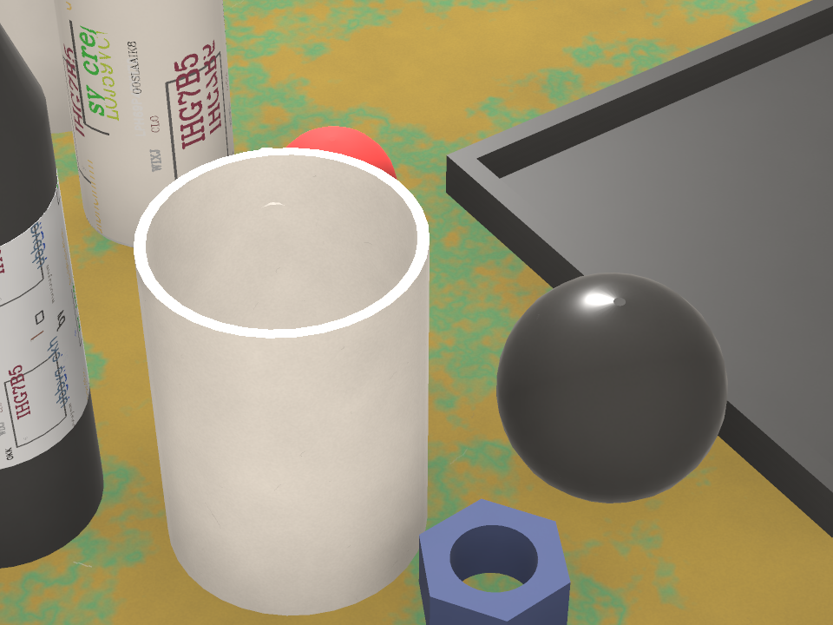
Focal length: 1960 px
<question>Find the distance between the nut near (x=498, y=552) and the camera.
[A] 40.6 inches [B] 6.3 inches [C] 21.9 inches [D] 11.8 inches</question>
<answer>[C] 21.9 inches</answer>
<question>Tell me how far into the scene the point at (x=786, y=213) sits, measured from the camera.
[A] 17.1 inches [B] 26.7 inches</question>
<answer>[B] 26.7 inches</answer>
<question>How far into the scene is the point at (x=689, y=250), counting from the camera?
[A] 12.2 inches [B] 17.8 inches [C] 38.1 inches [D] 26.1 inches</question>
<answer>[D] 26.1 inches</answer>
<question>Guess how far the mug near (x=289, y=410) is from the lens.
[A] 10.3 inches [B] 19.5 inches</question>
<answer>[B] 19.5 inches</answer>
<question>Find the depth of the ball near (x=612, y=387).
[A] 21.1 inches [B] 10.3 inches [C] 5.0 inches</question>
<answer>[A] 21.1 inches</answer>
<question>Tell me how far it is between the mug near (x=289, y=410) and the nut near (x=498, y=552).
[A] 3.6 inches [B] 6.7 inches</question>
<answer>[A] 3.6 inches</answer>
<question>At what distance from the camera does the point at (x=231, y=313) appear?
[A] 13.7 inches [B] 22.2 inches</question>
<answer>[B] 22.2 inches</answer>
